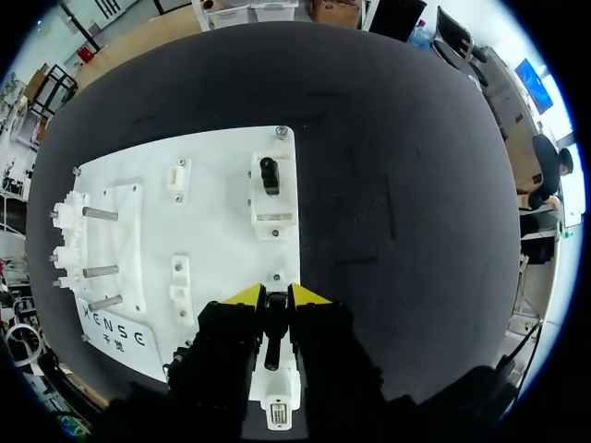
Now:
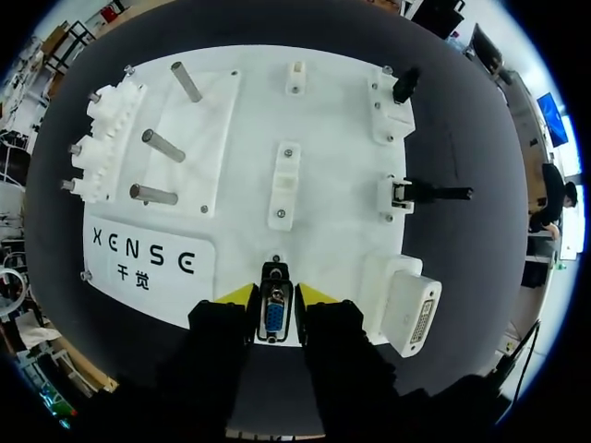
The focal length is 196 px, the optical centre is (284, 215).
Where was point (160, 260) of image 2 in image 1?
[125, 335]
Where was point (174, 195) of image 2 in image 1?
[119, 296]
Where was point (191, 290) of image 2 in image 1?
[146, 355]
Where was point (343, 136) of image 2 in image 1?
[224, 240]
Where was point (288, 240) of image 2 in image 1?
[193, 329]
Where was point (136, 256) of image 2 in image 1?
[111, 330]
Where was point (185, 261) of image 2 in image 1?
[138, 338]
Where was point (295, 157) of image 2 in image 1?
[185, 269]
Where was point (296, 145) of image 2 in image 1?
[184, 258]
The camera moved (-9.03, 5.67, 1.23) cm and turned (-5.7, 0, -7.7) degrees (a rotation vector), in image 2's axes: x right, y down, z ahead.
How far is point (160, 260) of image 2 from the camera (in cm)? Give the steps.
In image 1: (125, 335)
Lens distortion: too large to triangulate
Depth by eye ≈ 12.2 cm
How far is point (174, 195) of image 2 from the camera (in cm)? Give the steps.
In image 1: (119, 296)
Lens distortion: too large to triangulate
Depth by eye ≈ 11.6 cm
